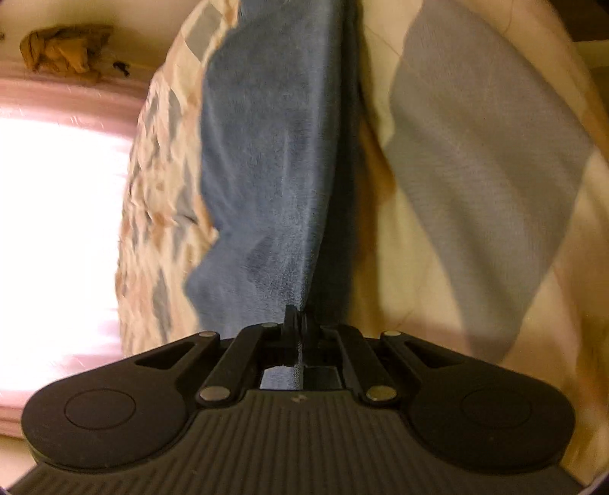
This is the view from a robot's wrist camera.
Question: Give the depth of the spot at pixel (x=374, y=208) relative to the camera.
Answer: 149 millimetres

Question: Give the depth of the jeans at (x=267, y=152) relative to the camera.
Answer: 214 millimetres

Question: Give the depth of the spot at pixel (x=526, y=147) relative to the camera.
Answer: 78 millimetres

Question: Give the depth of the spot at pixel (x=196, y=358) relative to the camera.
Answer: 74 millimetres

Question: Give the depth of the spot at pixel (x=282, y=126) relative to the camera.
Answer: 199 millimetres

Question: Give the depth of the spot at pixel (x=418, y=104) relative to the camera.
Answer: 120 millimetres

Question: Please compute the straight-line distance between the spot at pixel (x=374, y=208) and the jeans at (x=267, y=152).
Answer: 106 millimetres

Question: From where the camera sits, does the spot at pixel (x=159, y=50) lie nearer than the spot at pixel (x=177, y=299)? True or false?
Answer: False

